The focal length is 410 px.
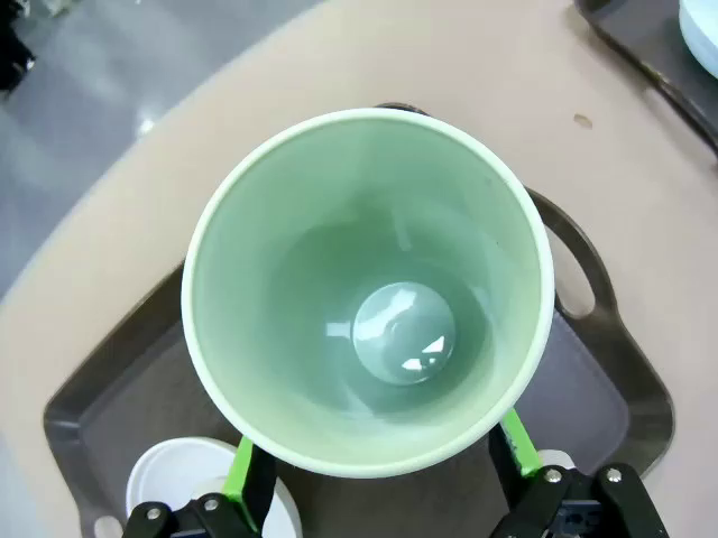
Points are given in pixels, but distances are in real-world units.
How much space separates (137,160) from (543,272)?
0.313m

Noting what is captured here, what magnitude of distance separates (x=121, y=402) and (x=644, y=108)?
47.6 cm

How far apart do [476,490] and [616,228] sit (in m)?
0.203

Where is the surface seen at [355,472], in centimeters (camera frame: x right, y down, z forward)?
(0.1, 4.0, 7.8)

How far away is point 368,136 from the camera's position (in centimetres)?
10.0

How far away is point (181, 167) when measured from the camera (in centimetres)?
28.4

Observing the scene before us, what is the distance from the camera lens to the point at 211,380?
0.288 ft

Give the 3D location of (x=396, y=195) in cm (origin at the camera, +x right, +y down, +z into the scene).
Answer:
(1.4, -2.5, 12.4)

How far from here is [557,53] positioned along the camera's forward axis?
0.914 feet

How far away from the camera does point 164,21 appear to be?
1472 millimetres

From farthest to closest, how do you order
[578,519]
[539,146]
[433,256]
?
[539,146] > [433,256] > [578,519]

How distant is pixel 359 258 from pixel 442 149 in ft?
0.232

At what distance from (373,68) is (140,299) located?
0.242 m

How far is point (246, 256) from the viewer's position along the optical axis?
4.40 inches

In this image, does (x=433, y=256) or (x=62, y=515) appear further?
(x=62, y=515)

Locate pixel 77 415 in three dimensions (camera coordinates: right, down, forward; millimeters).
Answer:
(-211, 106, 251)

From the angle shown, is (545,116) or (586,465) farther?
(545,116)

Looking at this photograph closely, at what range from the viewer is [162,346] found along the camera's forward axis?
0.838 ft

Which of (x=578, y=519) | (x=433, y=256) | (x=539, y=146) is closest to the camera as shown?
(x=578, y=519)

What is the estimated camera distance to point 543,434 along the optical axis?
22.1 centimetres

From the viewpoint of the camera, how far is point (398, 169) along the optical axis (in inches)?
4.38

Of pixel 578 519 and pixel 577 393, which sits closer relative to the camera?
pixel 578 519

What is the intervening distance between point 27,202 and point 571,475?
1980 millimetres
